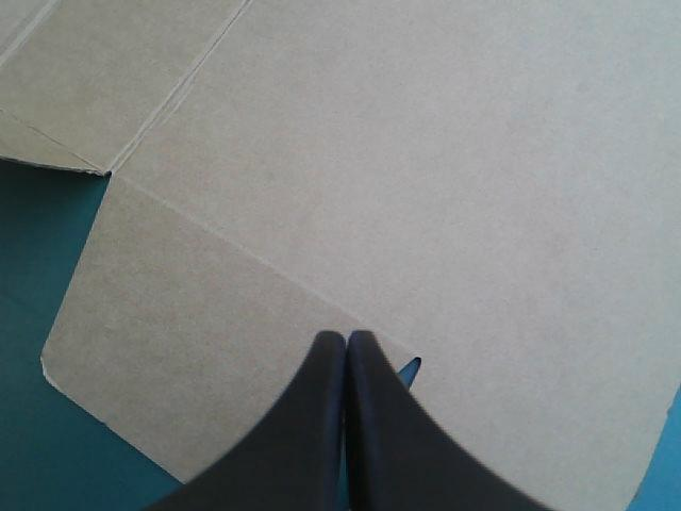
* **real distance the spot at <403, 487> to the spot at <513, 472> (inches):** 6.7
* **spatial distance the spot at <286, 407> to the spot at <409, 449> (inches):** 0.9
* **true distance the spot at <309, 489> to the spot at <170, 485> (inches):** 6.9
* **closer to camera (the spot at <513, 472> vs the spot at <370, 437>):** spot at <370, 437>
